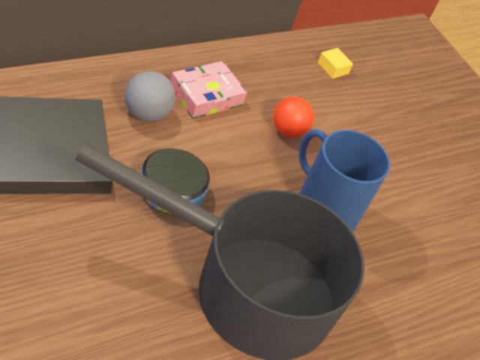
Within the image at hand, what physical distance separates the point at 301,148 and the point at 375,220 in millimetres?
139

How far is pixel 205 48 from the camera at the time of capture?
1.19 meters

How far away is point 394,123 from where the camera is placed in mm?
1184

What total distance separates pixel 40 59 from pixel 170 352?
2.822 ft

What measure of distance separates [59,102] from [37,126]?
0.171ft

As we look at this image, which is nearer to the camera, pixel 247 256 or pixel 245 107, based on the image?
pixel 247 256

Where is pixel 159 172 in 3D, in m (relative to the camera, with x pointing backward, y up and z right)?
(-0.959, 0.009, -0.098)

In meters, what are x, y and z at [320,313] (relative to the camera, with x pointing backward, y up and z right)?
(-0.921, -0.157, 0.094)

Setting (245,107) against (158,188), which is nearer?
(158,188)

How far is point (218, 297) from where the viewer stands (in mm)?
839

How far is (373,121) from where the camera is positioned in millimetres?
1176

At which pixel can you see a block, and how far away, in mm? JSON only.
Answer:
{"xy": [334, 63], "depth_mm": 1210}

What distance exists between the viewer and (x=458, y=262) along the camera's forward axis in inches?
40.68

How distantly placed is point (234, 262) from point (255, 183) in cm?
13.7

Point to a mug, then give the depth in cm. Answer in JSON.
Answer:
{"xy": [352, 163], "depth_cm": 102.0}

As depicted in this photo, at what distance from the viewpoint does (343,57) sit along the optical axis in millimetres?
1225

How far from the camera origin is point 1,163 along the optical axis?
922mm

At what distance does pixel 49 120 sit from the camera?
98.4 cm

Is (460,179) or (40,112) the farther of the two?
(460,179)
